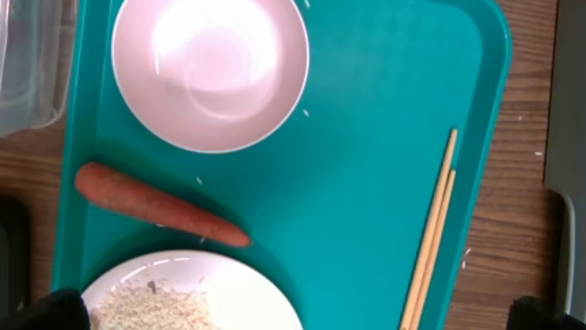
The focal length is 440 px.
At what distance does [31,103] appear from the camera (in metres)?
0.309

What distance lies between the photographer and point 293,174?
33.6 cm

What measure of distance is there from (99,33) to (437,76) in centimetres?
24.5

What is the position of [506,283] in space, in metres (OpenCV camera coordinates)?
(0.183, 0.101, 0.375)

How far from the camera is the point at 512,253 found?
370mm

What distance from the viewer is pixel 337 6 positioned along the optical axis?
31.4 cm

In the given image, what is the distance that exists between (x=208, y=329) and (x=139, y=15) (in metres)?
0.235

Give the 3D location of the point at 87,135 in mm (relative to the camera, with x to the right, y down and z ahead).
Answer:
(-146, -21, 315)

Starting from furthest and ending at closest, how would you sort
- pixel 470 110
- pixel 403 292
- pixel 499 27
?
pixel 403 292, pixel 470 110, pixel 499 27

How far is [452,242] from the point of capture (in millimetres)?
350

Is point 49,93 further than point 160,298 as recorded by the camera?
No

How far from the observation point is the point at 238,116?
0.317m

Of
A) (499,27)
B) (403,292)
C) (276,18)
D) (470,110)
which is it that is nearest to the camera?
(276,18)

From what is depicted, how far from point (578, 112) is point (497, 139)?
0.059 m

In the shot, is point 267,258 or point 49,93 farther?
point 267,258

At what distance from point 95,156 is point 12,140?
0.059 meters

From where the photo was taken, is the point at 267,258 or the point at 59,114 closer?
the point at 59,114

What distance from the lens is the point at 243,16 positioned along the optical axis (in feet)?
0.996

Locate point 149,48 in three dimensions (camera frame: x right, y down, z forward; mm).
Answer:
(-96, -78, 294)

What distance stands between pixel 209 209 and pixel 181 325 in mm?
93

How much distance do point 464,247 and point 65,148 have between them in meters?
0.316

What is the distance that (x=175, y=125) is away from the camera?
0.962 ft

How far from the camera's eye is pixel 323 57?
32.0 centimetres
